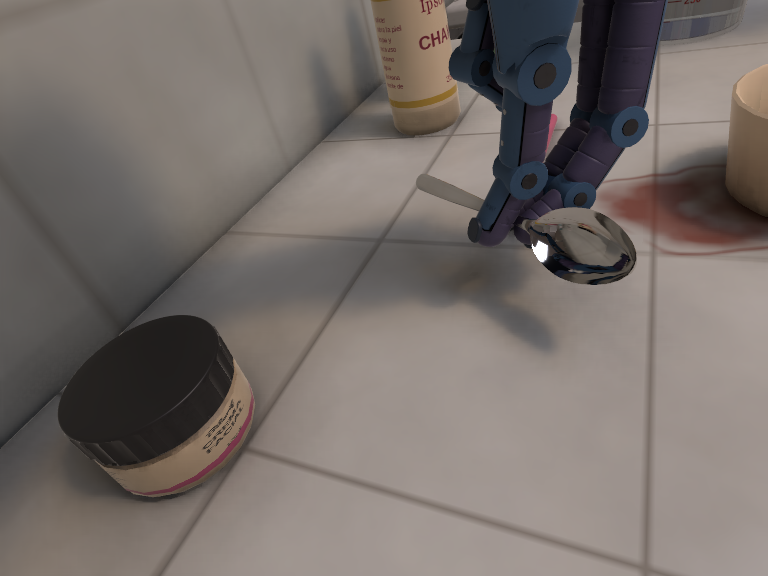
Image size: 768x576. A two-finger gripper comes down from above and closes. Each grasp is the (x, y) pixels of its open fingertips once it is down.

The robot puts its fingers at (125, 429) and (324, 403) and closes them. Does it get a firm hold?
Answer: No

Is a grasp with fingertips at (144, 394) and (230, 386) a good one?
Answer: No

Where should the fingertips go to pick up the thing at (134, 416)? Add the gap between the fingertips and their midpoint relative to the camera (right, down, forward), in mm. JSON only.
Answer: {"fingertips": [[79, 493], [259, 354]], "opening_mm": 87, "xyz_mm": [-89, 55, 208]}

